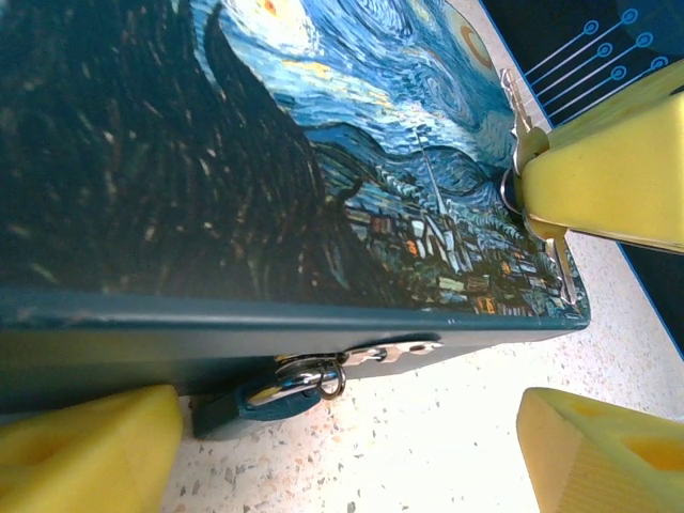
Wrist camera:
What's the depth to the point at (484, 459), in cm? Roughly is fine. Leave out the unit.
18
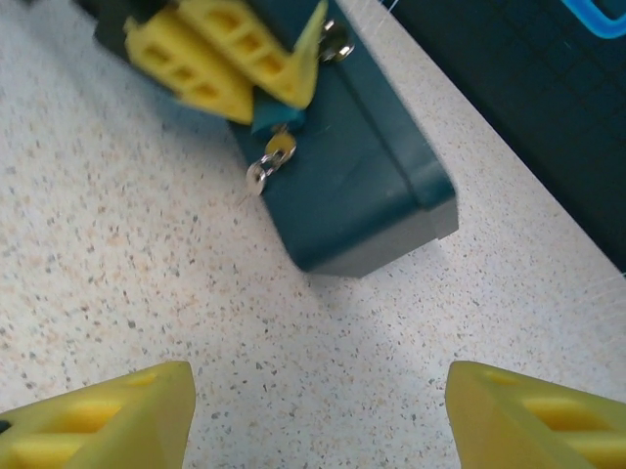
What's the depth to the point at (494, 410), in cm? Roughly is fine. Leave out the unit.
7
